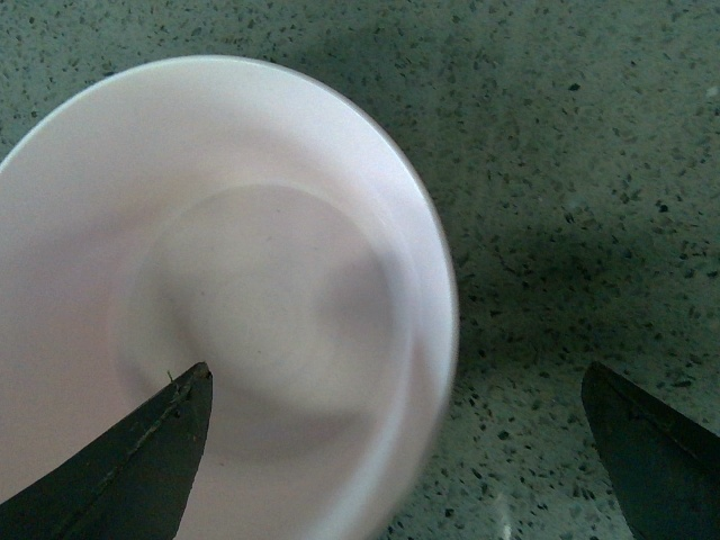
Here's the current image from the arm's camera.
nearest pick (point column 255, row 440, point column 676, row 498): point column 676, row 498
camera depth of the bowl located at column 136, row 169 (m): 0.124
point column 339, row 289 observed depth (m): 0.130
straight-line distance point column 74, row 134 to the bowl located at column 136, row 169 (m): 0.020
